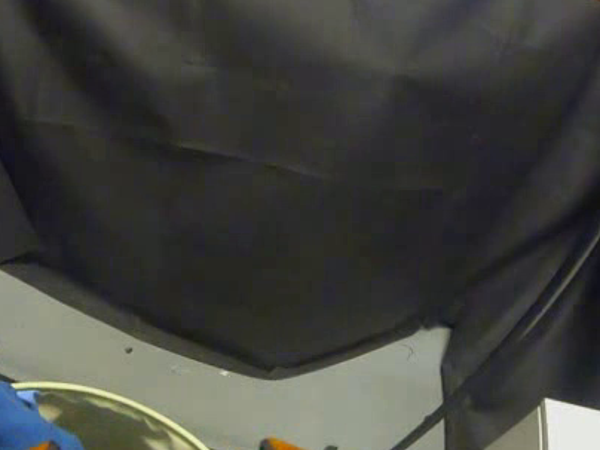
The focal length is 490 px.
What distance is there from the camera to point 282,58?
75.8 centimetres

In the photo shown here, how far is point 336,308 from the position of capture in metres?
1.042

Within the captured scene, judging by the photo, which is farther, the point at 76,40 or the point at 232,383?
the point at 232,383

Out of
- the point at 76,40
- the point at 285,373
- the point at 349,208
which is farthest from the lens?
the point at 285,373

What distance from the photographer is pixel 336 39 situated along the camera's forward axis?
2.474 ft

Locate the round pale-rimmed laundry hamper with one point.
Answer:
[171,437]

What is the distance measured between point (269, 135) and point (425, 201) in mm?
338

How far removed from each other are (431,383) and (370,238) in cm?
55.6

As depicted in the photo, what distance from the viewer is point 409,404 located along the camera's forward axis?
3.753ft

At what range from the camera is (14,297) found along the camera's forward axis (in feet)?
3.113

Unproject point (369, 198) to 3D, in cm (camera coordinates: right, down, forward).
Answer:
(13.2, -5.6, 89.4)

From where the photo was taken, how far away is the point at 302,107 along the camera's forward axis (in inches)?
31.36

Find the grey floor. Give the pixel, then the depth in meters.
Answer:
(158, 370), 0.990 meters

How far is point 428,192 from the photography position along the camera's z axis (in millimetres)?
907

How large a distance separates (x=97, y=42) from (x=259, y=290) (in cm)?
62.2

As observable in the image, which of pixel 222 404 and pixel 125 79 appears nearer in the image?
pixel 125 79

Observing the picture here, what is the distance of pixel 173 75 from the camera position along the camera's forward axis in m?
0.747

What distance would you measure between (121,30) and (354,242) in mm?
618

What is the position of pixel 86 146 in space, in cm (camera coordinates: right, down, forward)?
(-37.5, -16.4, 78.1)
